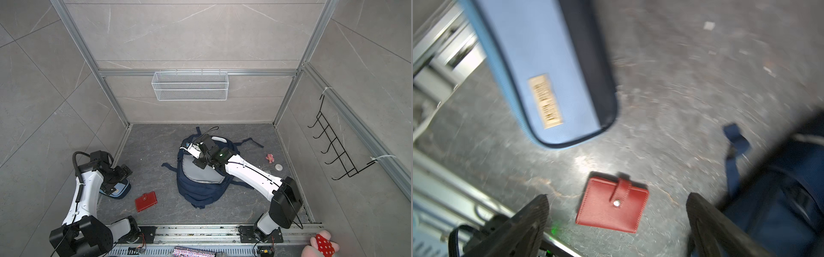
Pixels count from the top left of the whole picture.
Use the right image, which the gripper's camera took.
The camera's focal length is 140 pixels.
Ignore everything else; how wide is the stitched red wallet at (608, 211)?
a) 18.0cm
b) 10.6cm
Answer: b)
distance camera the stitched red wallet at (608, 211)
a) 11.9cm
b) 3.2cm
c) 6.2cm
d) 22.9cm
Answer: d)
